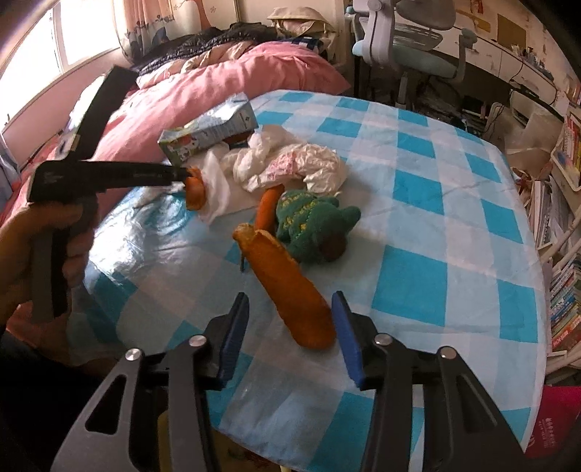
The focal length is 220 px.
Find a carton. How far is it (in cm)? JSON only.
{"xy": [209, 134], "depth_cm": 23.1}
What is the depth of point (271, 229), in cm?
17.0
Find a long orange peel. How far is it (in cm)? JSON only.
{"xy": [283, 287], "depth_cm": 12.7}
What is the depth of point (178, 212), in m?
0.203
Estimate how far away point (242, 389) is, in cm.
10.8
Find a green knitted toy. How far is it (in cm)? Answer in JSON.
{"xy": [309, 221], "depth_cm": 15.1}
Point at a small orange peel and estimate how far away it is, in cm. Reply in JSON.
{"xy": [195, 188], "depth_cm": 19.1}
